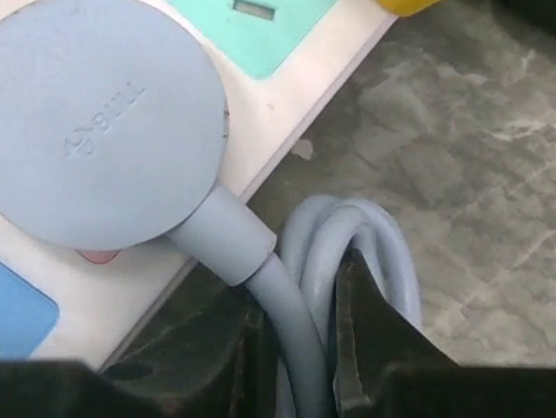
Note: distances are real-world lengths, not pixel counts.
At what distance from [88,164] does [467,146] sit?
0.133 metres

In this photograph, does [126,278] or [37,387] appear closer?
[37,387]

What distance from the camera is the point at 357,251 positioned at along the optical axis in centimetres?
13.3

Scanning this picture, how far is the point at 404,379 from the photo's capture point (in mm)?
34

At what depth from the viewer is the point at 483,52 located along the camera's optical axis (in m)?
0.194

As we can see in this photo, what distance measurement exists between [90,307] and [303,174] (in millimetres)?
81

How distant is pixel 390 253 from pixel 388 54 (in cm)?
7.1

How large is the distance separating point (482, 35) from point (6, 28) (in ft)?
0.509

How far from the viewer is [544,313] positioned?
18.8 cm

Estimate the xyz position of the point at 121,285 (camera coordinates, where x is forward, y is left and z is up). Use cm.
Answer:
(10.7, 2.6, -1.3)

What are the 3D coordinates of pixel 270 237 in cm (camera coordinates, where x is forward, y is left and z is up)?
(10.3, 0.1, -0.5)

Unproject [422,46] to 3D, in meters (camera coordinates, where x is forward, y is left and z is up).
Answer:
(0.188, -0.046, 0.051)

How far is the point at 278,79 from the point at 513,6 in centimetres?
11.6

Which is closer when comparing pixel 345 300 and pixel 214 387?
pixel 214 387

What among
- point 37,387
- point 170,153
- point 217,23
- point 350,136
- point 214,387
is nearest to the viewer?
point 37,387

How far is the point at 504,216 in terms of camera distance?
0.619 feet

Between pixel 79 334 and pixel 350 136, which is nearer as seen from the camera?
pixel 79 334

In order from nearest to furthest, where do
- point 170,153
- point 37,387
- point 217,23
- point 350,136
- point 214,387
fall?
1. point 37,387
2. point 214,387
3. point 170,153
4. point 217,23
5. point 350,136

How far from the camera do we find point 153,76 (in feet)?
0.292

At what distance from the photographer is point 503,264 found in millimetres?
186

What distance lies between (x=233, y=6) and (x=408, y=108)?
8.6 centimetres

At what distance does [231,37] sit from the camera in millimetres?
113

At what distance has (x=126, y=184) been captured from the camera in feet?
0.292
